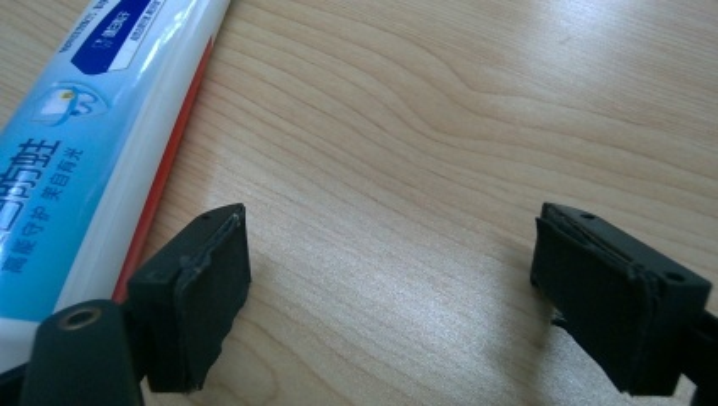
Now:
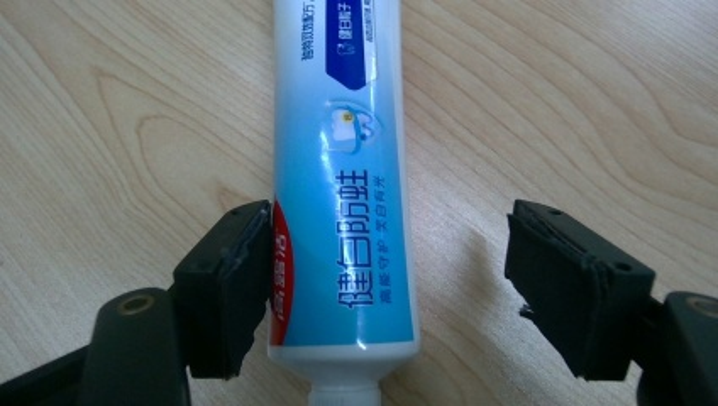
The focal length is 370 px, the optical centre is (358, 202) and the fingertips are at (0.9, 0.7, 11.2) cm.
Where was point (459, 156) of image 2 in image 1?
[269, 138]
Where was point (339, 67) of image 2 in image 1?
[85, 57]
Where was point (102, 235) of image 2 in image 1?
out of view
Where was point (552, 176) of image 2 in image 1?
[361, 141]
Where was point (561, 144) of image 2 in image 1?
[367, 113]
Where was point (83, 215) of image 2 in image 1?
out of view
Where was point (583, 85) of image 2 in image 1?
[384, 64]
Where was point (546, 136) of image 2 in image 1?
[353, 108]
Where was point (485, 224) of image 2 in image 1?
[295, 194]
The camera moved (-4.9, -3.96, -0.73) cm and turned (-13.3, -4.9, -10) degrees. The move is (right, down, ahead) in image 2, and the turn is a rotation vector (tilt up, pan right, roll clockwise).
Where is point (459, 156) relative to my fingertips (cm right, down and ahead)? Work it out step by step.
In image 1: (269, 138)
Lens distortion: small
With the camera's turn undone = (269, 138) rotated by (13.3, 4.9, 10) degrees = (317, 33)
Disparity in x = 317 - 459 = -142 px
Pixels from centre = 317 - 358 = -41 px
Depth = (focal length * move right - pixels from centre * move ahead) / disparity = (370 * (-4.9) - (-41) * (-0.73)) / (-142) = (-1813 - 29.93) / (-142) = -1842.93 / (-142) = 13.0 cm
Right of the camera = (x - centre x) * depth / focal length = (459 - 358) * 13.0 / 370 = 3.5 cm
Down from the camera = (y - centre y) * depth / focal length = (156 - 202) * 13.0 / 370 = -1.6 cm
Offset = (right, down, depth) - fingertips = (3.5, -1.6, 13.0) - (0.9, 0.7, 11.2) = (2.6, -2.3, 1.8) cm
Would closing now pinch that exact spot? no
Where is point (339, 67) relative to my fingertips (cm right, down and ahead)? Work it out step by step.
In image 1: (85, 57)
Lens distortion: small
With the camera's turn undone = (85, 57) rotated by (13.3, 4.9, 10) degrees = (135, -90)
Disparity in x = 135 - 339 = -204 px
Pixels from centre = 135 - 358 = -223 px
Depth = (focal length * move right - pixels from centre * move ahead) / disparity = (370 * (-4.9) - (-223) * (-0.73)) / (-204) = (-1813 - 162.79) / (-204) = -1975.79 / (-204) = 9.7 cm
Right of the camera = (x - centre x) * depth / focal length = (339 - 358) * 9.7 / 370 = -0.5 cm
Down from the camera = (y - centre y) * depth / focal length = (67 - 202) * 9.7 / 370 = -3.5 cm
Offset = (right, down, depth) - fingertips = (-0.5, -3.5, 9.7) - (0.9, 0.7, 11.2) = (-1.4, -4.2, -1.5) cm
Would closing now pinch that exact spot? no
